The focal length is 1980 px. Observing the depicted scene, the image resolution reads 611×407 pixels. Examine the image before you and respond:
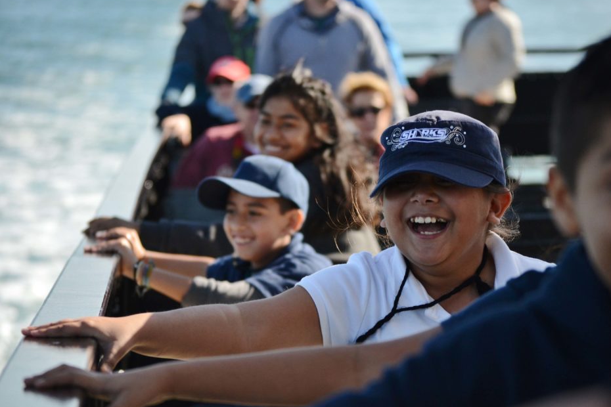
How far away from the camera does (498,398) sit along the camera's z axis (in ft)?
6.15

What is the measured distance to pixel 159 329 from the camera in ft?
10.3

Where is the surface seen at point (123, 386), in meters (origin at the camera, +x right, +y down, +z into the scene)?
(-0.24, 0.24, 2.58)

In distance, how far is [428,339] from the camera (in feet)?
7.96

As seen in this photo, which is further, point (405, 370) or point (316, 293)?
point (316, 293)

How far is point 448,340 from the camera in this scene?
1.95 metres

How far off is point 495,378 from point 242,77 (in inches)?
344

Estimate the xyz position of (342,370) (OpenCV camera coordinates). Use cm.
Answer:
(5, 21, 251)

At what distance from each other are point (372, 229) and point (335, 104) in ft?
6.35

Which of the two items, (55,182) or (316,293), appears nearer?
(316,293)

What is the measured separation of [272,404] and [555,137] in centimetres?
66

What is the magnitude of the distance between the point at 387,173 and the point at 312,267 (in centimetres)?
168

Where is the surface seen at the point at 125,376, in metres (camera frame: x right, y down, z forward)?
(-0.24, 0.23, 2.60)

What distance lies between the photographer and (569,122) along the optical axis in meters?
1.93

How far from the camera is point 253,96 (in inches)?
334

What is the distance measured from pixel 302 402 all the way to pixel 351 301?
2.81 feet

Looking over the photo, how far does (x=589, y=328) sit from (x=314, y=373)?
2.22ft

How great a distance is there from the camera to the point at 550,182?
214 cm

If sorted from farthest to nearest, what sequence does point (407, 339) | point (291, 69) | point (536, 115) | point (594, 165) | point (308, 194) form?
point (536, 115)
point (291, 69)
point (308, 194)
point (407, 339)
point (594, 165)

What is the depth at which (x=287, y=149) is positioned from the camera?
6.95 m

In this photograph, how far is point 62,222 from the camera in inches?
633

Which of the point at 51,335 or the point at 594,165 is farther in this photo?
the point at 51,335

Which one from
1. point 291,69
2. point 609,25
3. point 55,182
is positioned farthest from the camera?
point 609,25
